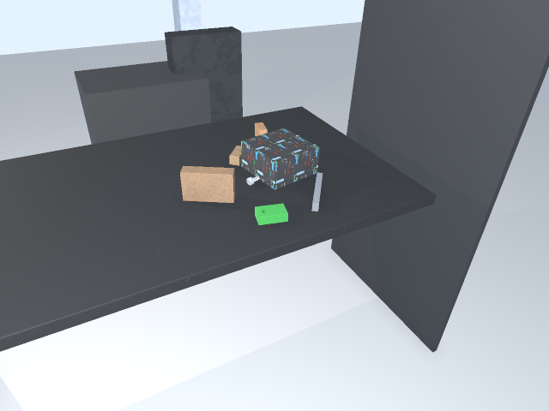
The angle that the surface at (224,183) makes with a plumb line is 0°.
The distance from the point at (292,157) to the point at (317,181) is 8.3 centimetres.
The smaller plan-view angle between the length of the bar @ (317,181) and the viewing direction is 8°.
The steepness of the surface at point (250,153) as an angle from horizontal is 89°.
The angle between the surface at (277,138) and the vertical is 90°.
